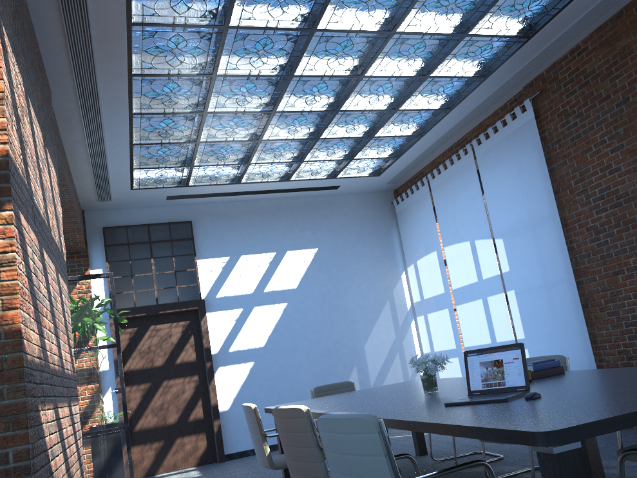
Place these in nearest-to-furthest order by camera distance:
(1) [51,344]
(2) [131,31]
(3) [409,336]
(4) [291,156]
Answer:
(1) [51,344], (2) [131,31], (4) [291,156], (3) [409,336]

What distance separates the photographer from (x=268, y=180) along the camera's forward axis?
874 centimetres

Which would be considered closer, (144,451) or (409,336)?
(144,451)

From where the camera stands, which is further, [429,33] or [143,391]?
[143,391]

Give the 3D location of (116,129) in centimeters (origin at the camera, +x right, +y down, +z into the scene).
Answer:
(-220, -119, 626)

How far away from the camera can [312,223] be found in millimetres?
9715

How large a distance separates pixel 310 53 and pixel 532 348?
440 centimetres

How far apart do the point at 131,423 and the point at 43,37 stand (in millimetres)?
5573

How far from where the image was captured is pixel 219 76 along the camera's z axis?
18.2ft

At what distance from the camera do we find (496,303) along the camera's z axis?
7622 millimetres

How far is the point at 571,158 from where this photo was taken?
6298mm

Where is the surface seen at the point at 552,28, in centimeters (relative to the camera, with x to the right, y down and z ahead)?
(229, -207, 571)

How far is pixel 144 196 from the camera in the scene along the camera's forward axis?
848 cm

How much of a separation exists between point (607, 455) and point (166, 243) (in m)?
6.53

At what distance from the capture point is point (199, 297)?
28.8 ft

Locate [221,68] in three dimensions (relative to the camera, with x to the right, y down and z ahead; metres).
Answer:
(-0.92, -1.60, 5.45)

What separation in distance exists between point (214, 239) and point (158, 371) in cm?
220

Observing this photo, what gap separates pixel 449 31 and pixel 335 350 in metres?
5.43

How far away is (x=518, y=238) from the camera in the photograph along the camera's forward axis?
710cm

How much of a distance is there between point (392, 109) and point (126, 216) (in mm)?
4443

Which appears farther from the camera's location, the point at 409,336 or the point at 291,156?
the point at 409,336

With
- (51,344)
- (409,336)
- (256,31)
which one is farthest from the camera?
(409,336)

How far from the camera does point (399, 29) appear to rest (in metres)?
5.32
